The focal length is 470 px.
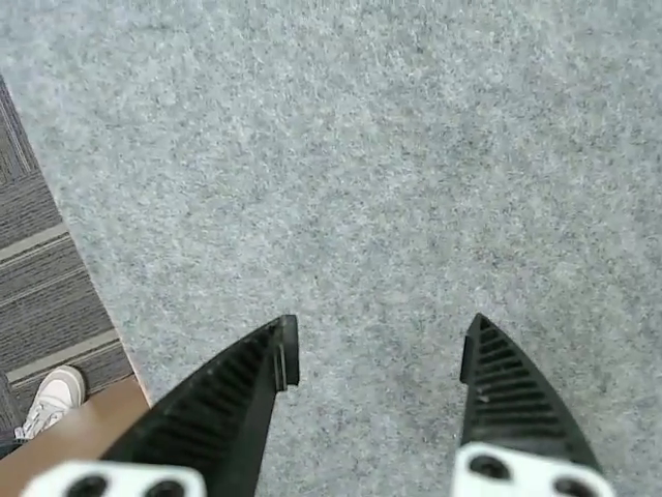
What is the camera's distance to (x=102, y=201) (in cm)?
20.6

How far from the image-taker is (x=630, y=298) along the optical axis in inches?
7.81

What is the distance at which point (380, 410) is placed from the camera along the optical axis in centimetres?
21.0

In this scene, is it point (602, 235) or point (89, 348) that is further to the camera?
point (89, 348)

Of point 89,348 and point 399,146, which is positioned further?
point 89,348

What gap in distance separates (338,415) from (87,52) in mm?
191

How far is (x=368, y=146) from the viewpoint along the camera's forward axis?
0.200m

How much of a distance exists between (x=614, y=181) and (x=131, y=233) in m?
0.205

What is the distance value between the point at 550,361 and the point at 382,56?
0.148 metres

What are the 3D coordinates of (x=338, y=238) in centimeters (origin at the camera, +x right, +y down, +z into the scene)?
(0.8, -0.3, 20.4)

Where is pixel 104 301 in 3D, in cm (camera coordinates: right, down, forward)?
(-9.5, 2.5, 21.0)

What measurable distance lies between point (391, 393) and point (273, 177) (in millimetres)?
108

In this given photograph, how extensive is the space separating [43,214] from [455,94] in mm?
961

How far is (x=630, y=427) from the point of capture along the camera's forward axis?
0.203 meters

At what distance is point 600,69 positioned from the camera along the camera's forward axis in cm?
19.2

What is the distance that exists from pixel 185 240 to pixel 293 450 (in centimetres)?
10.6

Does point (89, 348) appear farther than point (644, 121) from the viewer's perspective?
Yes

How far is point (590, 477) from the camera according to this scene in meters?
0.072

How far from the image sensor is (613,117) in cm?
19.3

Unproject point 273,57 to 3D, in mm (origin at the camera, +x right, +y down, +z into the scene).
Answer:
(-19, -79, 199)

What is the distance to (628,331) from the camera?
7.86 inches
